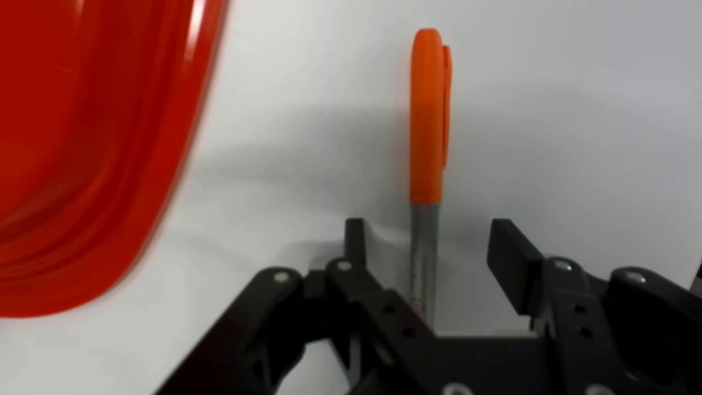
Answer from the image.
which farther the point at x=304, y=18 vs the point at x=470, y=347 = the point at x=304, y=18
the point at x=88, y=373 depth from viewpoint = 0.177 m
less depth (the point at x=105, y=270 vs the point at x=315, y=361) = the point at x=105, y=270
